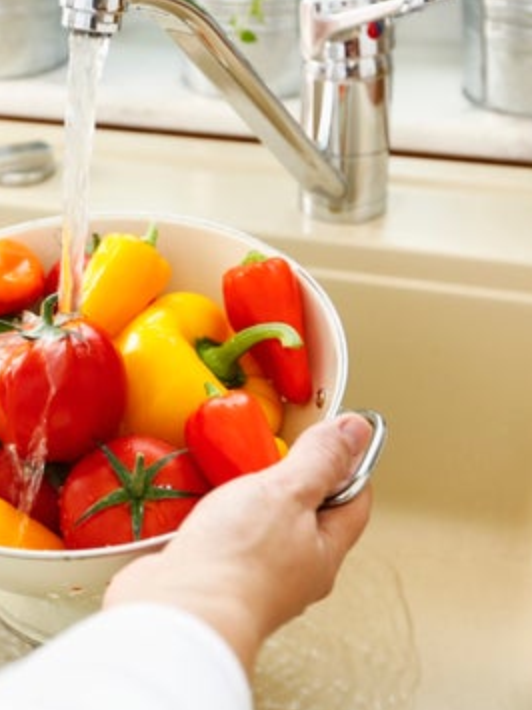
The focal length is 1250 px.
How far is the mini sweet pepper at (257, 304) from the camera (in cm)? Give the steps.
Endpoints: (272, 256), (289, 403)
Actual span ≈ 8.8 cm
Span in the image = √((289 − 272)² + (403 − 256)²) = 148 px
Depth = focal length × actual span / span in the image = 1250 × 8.8 / 148 = 74.3 cm
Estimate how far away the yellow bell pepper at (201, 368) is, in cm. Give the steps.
Endpoints: (115, 343), (300, 343)
Actual span ≈ 10.8 cm
Span in the image = 300 − 115 = 185 px
Depth = focal length × actual span / span in the image = 1250 × 10.8 / 185 = 73.0 cm
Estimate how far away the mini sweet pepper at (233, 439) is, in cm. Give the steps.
Endpoints: (189, 454), (268, 419)
Actual span ≈ 4.6 cm
Span in the image = √((268 − 189)² + (454 − 419)²) = 86 px
Depth = focal length × actual span / span in the image = 1250 × 4.6 / 86 = 66.9 cm
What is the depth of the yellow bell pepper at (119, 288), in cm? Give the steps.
Endpoints: (117, 233), (117, 337)
Actual span ≈ 6.6 cm
Span in the image = 337 − 233 = 104 px
Depth = focal length × actual span / span in the image = 1250 × 6.6 / 104 = 79.3 cm
